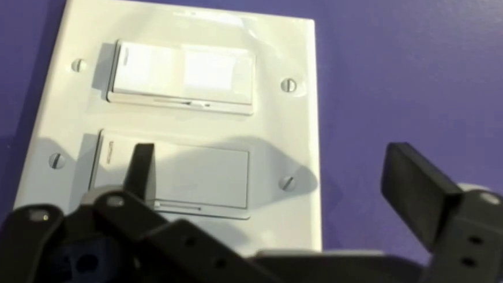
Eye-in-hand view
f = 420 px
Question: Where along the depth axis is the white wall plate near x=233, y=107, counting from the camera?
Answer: 7.4 inches from the camera.

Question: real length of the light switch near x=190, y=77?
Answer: Roughly 2.5 inches.

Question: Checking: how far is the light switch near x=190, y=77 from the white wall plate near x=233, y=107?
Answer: About 1.0 inches, straight-line.

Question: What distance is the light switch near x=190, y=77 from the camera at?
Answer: Around 7.6 inches.

